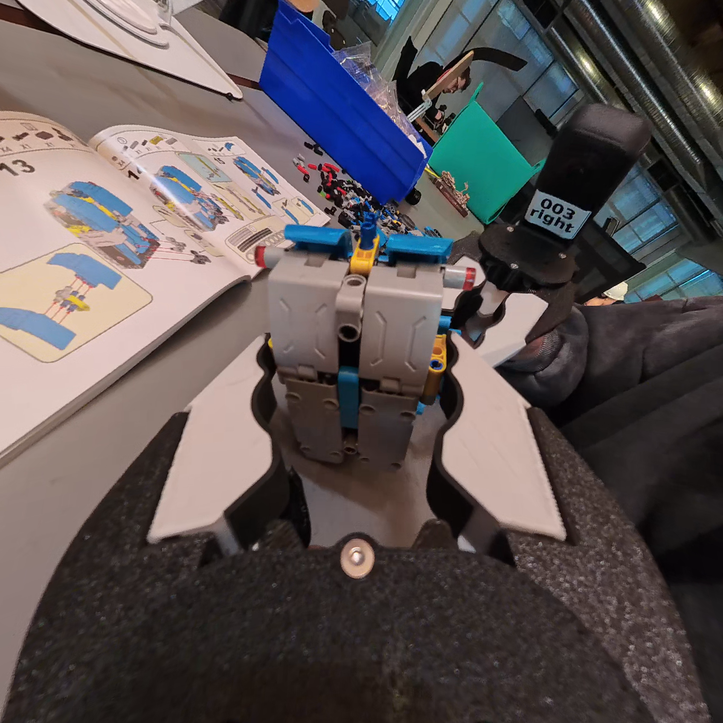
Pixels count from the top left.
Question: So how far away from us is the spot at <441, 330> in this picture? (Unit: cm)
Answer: The spot at <441, 330> sits about 12.8 cm away.

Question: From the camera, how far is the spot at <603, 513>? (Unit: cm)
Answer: Its depth is about 6.2 cm.

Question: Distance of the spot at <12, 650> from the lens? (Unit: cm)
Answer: It's 8.4 cm away.

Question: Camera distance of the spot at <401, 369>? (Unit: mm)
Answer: Its depth is about 107 mm.

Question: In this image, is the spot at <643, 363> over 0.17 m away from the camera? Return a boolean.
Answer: True

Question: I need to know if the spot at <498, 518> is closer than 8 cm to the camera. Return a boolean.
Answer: True

